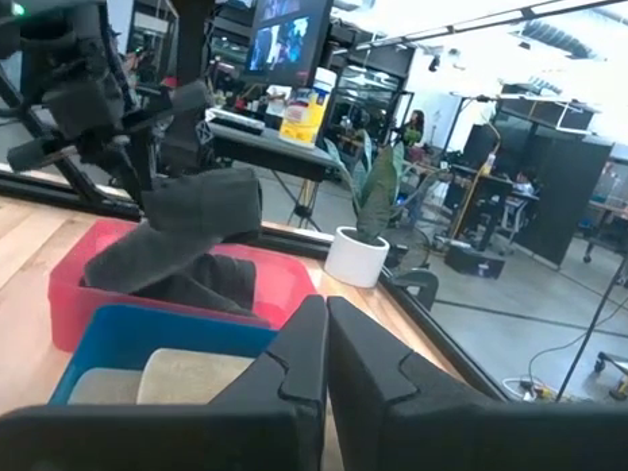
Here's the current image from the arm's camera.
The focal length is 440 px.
Could you check which is nearer to the camera, pixel 15,176 or pixel 300,101? Format: JSON Answer: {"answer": "pixel 15,176"}
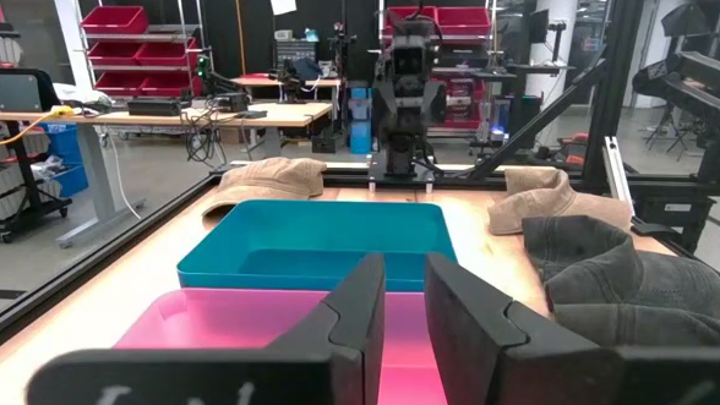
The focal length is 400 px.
Could you check which is nearer to the camera, pixel 696,204 or pixel 157,9? Format: JSON Answer: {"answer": "pixel 696,204"}
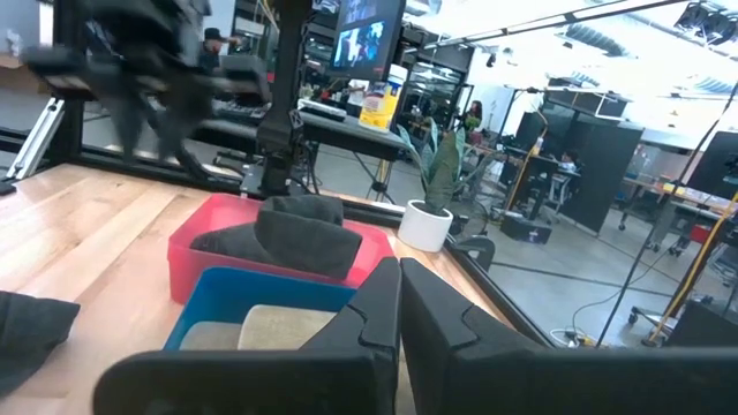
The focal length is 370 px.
Could you check which is nearer to the camera, pixel 53,249 or pixel 322,315? Format: JSON Answer: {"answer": "pixel 322,315"}
